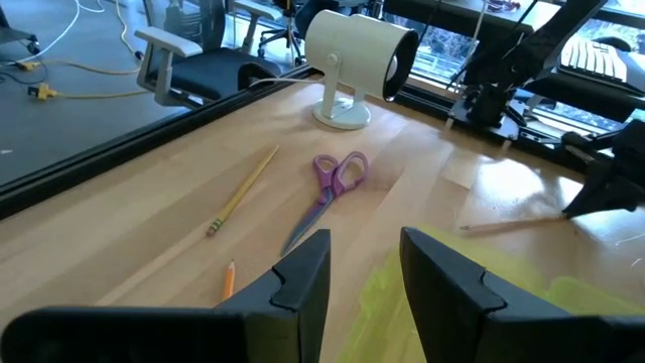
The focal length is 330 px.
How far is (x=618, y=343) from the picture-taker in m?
0.034

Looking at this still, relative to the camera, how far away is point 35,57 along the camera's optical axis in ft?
8.710

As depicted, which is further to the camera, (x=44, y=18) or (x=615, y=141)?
(x=44, y=18)

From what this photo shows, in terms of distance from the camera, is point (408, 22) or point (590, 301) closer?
point (590, 301)

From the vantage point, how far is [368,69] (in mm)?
471

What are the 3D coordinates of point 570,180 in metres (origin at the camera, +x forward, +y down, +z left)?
(0.547, -0.007, -0.415)

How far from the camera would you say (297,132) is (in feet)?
1.726

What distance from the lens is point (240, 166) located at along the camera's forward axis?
43.4 centimetres

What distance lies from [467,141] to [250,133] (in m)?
0.388

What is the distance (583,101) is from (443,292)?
100.0 cm

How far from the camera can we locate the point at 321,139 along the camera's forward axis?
1.711 feet

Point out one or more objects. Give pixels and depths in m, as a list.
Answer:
- yellow pencil (242, 190): 0.393 m
- purple scissors (330, 189): 0.419 m

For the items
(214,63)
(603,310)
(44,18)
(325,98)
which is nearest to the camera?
(603,310)

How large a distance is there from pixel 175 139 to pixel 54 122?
220.9 cm

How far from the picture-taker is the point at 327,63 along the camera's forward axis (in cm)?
49.4

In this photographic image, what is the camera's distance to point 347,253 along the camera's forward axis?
0.348 m

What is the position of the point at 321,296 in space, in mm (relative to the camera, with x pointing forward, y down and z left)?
(84, 29, 1)

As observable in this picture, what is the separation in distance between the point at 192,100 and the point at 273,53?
1.748m
